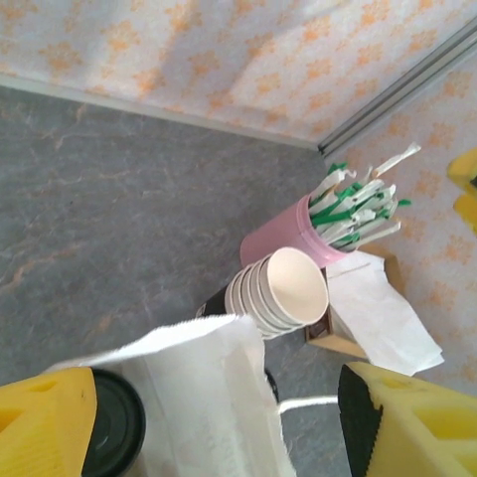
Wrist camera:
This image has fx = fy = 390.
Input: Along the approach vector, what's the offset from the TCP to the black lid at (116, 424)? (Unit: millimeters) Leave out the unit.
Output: 135
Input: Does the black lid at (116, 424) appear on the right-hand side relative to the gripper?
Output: no
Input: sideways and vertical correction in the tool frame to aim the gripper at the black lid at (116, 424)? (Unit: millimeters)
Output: left by 74, down by 184
